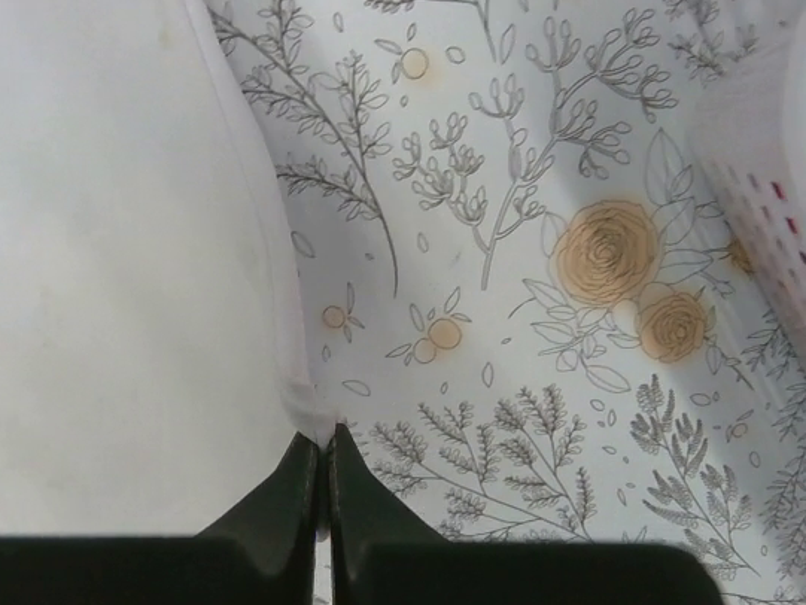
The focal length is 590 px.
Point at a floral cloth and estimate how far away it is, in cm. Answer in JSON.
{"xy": [553, 355], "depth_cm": 22.5}
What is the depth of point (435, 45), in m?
0.190
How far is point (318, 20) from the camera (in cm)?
18.7
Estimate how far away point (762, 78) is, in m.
0.175
